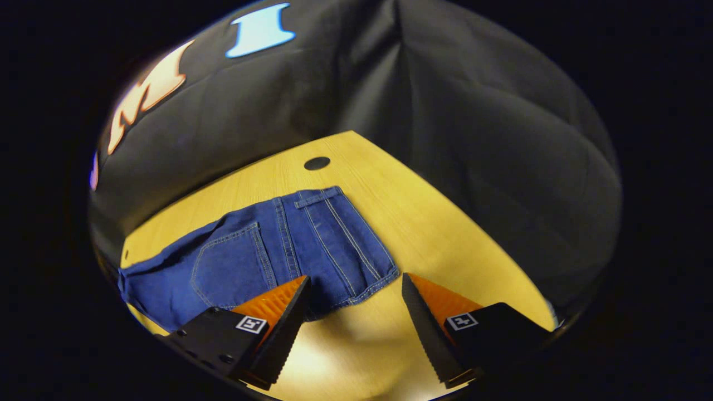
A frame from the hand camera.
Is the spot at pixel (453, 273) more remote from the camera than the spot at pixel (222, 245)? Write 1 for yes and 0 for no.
0
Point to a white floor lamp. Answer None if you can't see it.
None
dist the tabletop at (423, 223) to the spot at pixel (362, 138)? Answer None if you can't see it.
Taking depth into account, the tabletop at (423, 223) and the spot at pixel (362, 138) are 35.2 centimetres apart.
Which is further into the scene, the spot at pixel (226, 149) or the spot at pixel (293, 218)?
Comparing how far the spot at pixel (226, 149) and the spot at pixel (293, 218) are from the camera, the farther is the spot at pixel (226, 149).
